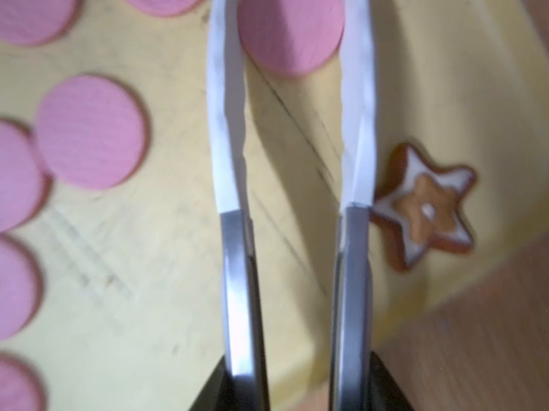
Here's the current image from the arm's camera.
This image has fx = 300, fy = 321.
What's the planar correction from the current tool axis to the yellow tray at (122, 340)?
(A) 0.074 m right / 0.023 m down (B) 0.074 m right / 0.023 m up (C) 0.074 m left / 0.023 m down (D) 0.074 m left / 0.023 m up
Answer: C
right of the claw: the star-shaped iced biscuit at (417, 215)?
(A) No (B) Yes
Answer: B
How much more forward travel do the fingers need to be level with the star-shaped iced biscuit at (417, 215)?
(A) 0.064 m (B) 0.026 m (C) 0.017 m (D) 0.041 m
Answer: D
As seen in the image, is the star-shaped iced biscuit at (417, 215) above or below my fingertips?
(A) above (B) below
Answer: A
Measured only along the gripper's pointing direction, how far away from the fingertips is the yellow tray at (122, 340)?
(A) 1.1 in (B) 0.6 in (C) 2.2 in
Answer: A
